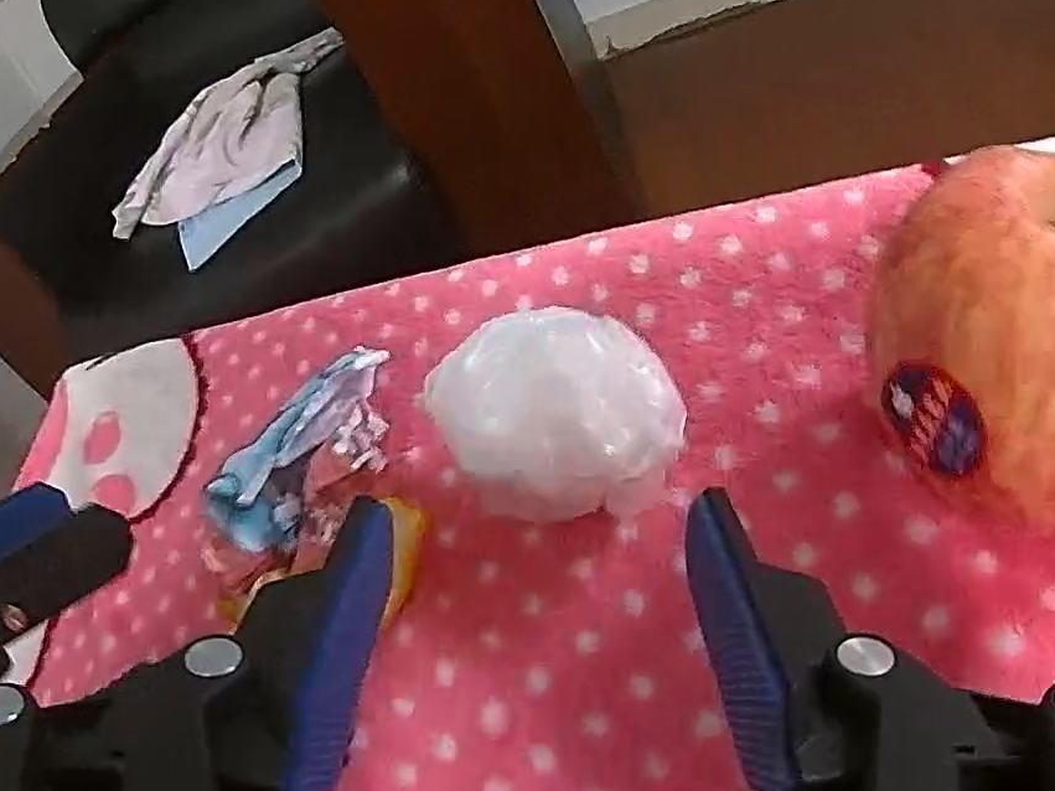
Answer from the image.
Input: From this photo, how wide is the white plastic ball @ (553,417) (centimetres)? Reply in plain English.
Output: 5.6 centimetres or so.
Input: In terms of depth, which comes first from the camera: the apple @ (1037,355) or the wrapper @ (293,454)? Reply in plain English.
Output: The apple is closer to the camera.
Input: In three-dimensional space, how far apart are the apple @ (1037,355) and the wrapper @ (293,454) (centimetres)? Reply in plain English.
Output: About 18.8 centimetres, straight-line.
